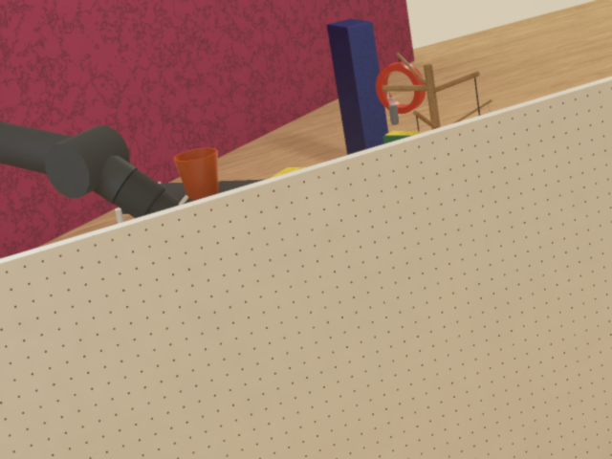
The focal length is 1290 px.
Q1. Can you estimate how far the cup at (198, 172) is from the spot at pixel (54, 32)? I need it in feet. Leave out the unit.
A1. 9.8

Q2. Am I right that the cup at (198, 172) is closer to the camera than the spot at pixel (387, 343), or not?
A2. nope

Q3. What depth would a depth sensor at the camera report for the spot at pixel (125, 26)? I need it in feet. Leave out the unit.
A3. 18.3

Q4. How far does the camera sit from the spot at pixel (88, 412)? I need it in feet. Leave out the unit.
A4. 6.1

Q5. Give the depth of the spot at pixel (98, 150) relative to the camera. I need it in feet. Leave out the unit.
A5. 6.5

